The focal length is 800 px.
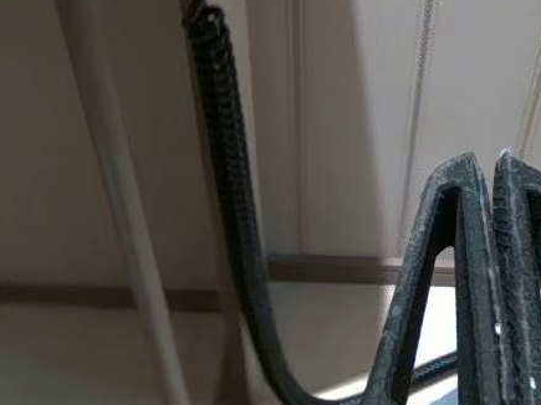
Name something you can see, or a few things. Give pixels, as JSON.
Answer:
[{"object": "coiled black cable", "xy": [229, 167]}]

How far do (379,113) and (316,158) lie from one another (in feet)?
0.34

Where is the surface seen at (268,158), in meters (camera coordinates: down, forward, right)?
(-0.051, 0.945, 0.002)

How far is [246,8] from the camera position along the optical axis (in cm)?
76.7

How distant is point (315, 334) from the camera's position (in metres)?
1.05

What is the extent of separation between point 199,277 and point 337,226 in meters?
0.19

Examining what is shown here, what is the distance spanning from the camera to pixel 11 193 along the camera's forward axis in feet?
3.26

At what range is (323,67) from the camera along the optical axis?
824 millimetres

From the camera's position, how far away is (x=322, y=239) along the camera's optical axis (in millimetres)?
1043

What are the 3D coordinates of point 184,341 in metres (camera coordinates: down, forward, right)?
(0.174, 1.052, -0.102)

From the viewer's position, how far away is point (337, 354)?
103.2 centimetres

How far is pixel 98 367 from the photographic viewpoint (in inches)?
40.90

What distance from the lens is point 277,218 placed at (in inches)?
40.31
